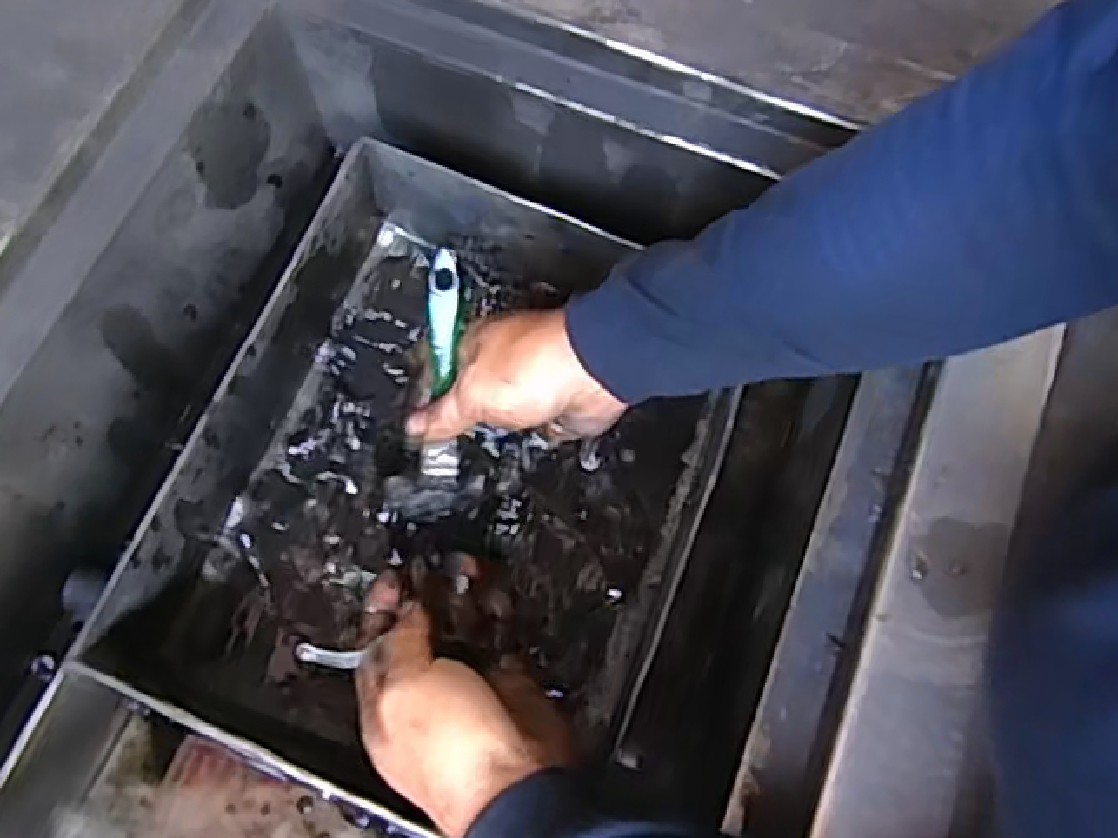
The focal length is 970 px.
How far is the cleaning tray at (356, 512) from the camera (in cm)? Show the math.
Endpoints: (581, 217), (299, 776)
Real size ≈ 36.8 cm
Size in pixels = √((581 - 299)² + (776 - 217)²) = 626 px
Depth = focal length × real size / size in pixels = 970 × 36.8 / 626 = 57.0 cm
